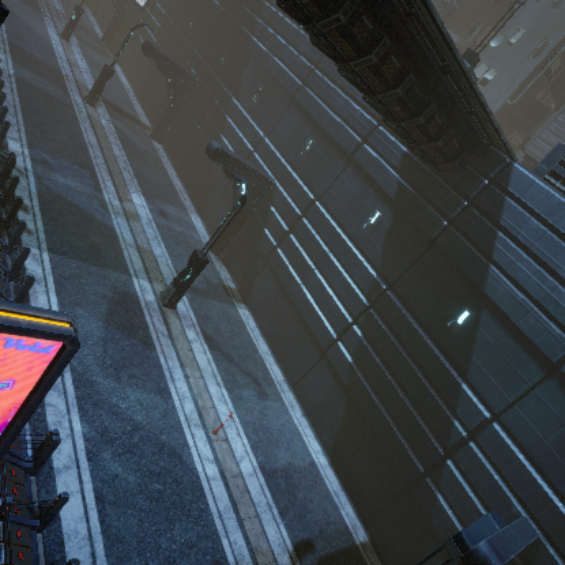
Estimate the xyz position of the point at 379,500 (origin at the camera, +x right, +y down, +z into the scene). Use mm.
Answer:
(3337, 7506, 14043)

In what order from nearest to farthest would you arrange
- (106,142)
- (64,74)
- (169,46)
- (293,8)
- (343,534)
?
(293,8), (343,534), (106,142), (64,74), (169,46)

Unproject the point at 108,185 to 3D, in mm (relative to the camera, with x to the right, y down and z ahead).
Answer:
(-7806, -4303, 21876)

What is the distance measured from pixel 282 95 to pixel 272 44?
3.65 m

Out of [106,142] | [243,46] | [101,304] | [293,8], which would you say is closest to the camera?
[293,8]

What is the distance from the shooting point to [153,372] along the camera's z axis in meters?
13.9

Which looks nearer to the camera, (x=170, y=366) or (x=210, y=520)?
(x=210, y=520)

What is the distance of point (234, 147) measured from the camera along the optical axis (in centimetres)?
2542

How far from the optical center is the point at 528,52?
28114 millimetres

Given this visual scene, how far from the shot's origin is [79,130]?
24.8m

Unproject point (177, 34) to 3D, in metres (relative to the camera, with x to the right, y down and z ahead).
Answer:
(-7.13, -17.50, 34.25)

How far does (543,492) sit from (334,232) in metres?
12.2

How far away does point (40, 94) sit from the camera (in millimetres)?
24967

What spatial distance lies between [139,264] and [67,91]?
15.3 m

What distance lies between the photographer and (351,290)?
17057 mm

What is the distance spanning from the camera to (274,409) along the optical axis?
16.3 metres

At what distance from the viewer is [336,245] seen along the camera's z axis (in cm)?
1824

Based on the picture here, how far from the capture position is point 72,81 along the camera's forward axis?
29.9 m

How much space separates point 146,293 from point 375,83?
10703mm

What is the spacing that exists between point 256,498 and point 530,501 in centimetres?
771

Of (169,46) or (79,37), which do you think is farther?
(79,37)

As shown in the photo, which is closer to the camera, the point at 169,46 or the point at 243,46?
the point at 243,46

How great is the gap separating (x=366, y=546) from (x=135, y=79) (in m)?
37.5
